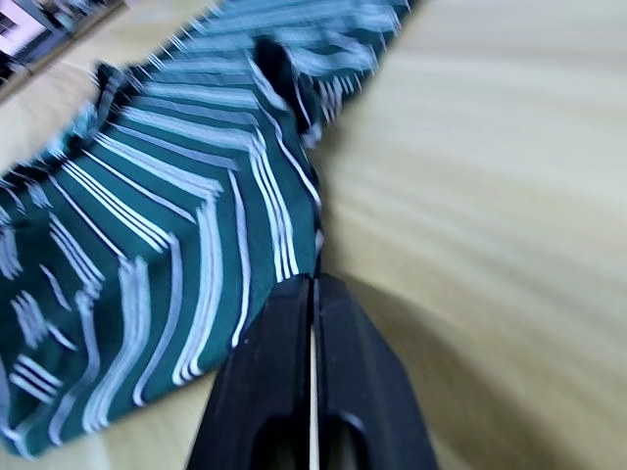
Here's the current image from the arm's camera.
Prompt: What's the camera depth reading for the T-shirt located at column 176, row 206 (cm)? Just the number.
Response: 16.1

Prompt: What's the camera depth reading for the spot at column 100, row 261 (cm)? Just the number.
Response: 16.0

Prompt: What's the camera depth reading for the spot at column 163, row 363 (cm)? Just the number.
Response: 12.1

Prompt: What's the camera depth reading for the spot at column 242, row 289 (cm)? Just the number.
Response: 12.3

